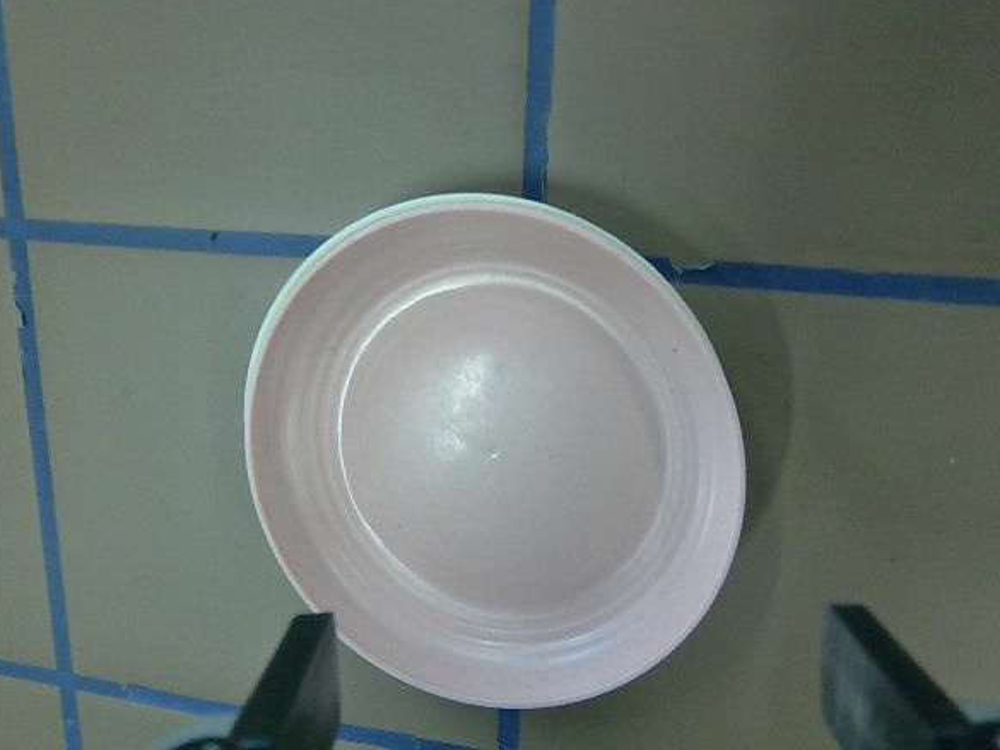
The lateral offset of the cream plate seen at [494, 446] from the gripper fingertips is 0.8 inches to the left.
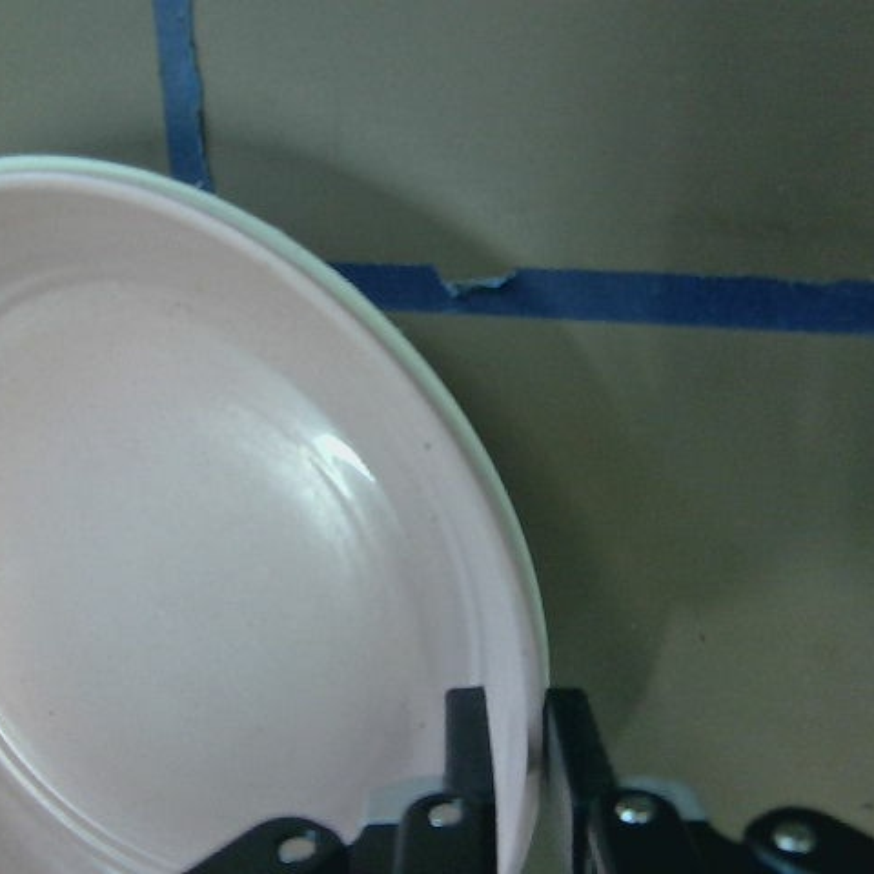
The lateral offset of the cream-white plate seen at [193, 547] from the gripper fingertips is 2.9 inches to the left.
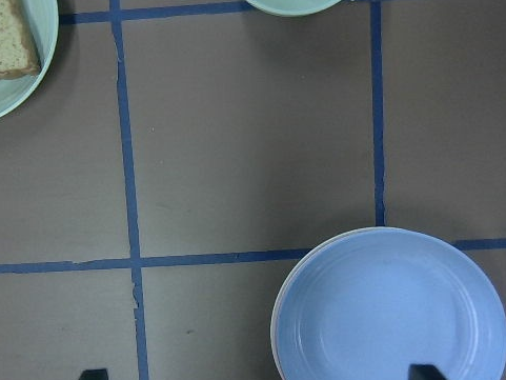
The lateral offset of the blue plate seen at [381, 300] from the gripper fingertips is 5.7 inches to the right.
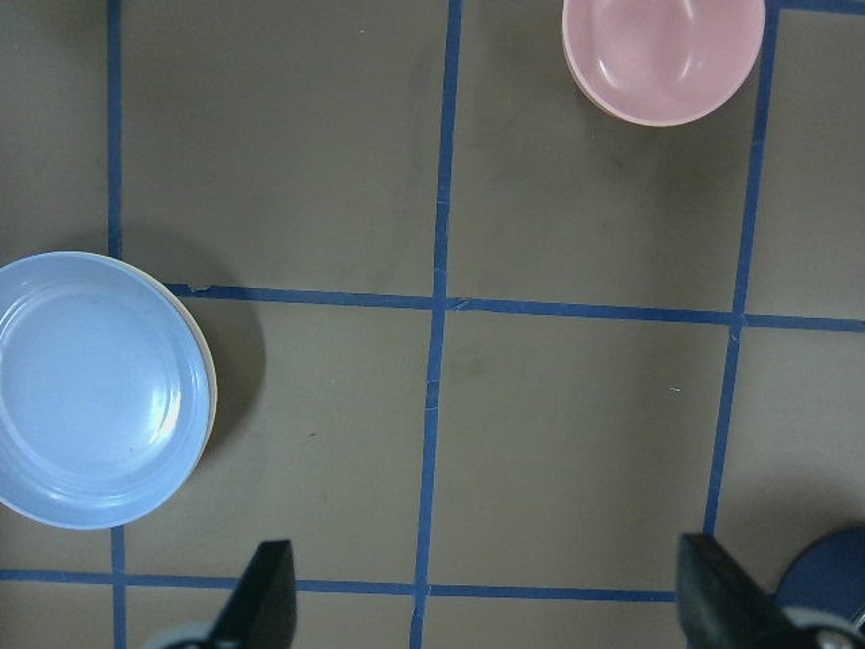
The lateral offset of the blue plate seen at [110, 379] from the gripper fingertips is 10.3 inches to the left.
